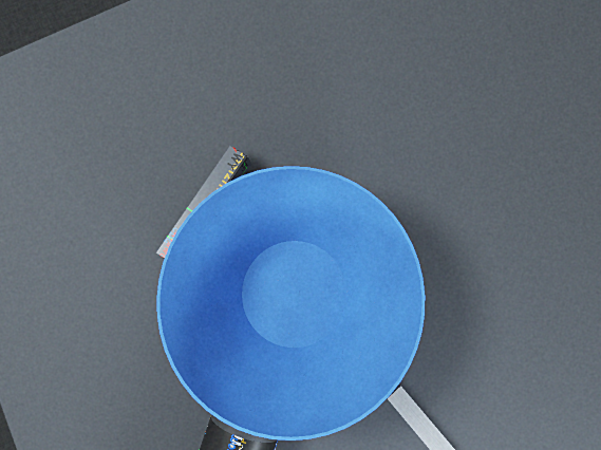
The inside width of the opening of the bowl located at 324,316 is 210 mm.
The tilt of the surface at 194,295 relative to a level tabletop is 64°.
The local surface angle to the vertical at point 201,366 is 21°.
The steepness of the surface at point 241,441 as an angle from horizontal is 4°.
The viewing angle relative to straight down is 7°.
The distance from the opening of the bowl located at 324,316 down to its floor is 107 mm.
